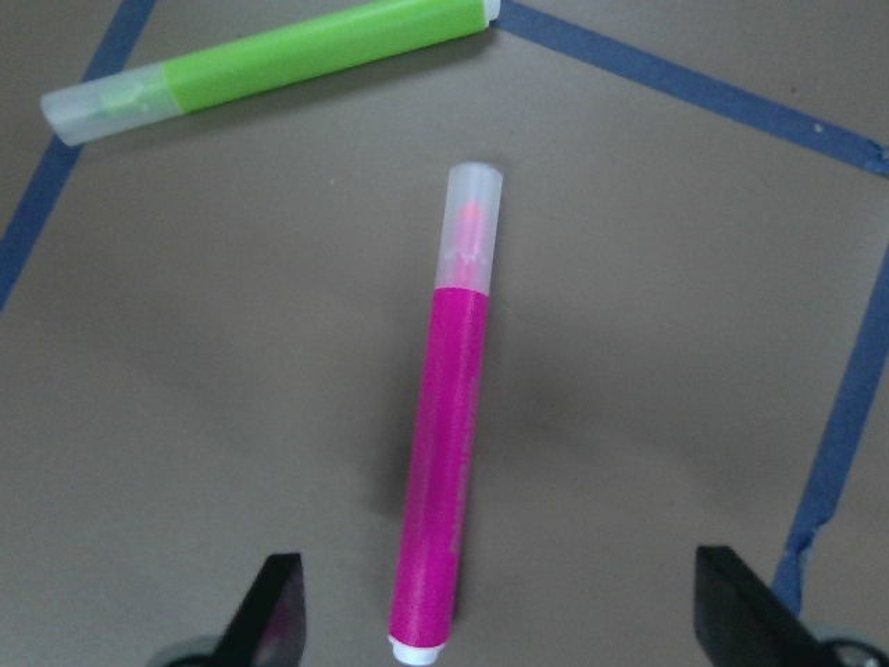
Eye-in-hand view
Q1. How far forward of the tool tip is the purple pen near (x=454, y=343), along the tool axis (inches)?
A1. 0.7 in

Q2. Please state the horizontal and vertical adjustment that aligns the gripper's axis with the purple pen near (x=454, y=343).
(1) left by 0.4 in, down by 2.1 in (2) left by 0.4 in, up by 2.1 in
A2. (2)

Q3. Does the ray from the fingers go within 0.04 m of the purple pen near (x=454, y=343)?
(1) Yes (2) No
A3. (2)

